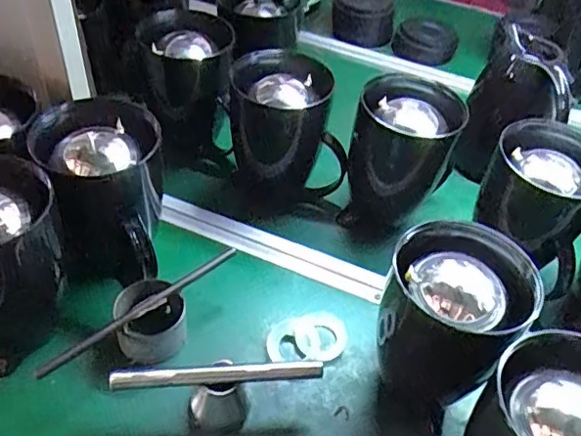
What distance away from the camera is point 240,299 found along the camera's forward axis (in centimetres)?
69.3

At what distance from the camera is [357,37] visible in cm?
122.3

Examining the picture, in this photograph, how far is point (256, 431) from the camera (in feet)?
1.89

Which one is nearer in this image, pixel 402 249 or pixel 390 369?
pixel 402 249

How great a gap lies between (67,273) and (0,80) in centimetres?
22.8

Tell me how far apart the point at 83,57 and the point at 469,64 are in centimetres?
76.4

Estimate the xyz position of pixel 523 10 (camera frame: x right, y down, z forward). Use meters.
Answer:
(0.528, -0.470, 1.278)

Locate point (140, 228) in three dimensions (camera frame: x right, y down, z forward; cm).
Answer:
(-16.1, 1.1, 60.7)

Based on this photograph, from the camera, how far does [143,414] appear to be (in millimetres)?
569

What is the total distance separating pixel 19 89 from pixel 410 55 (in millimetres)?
809

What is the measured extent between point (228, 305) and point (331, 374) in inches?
6.01

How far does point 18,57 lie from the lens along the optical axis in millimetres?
644

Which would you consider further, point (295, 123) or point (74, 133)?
point (295, 123)

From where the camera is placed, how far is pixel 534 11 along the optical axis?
4.153 ft

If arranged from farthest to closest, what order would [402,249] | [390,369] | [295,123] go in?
[295,123] → [390,369] → [402,249]

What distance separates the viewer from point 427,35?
112.8cm

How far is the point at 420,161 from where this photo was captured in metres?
0.72

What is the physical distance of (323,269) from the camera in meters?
0.75

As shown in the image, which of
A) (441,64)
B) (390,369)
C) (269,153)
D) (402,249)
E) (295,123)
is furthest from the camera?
(441,64)

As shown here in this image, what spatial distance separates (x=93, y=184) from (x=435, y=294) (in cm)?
34.2

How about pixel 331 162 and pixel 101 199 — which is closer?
pixel 101 199

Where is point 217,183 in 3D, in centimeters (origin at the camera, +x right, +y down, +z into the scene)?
(-11.5, -5.5, 89.1)

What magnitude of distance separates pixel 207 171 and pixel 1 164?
34.8cm
